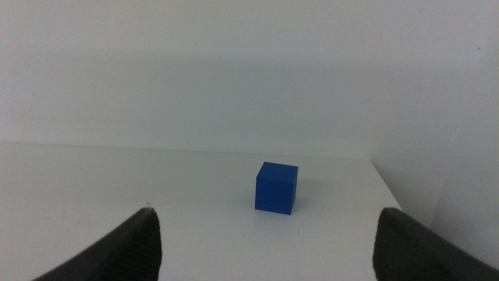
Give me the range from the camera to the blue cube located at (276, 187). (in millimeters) 460
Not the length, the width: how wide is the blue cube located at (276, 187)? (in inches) 2.1
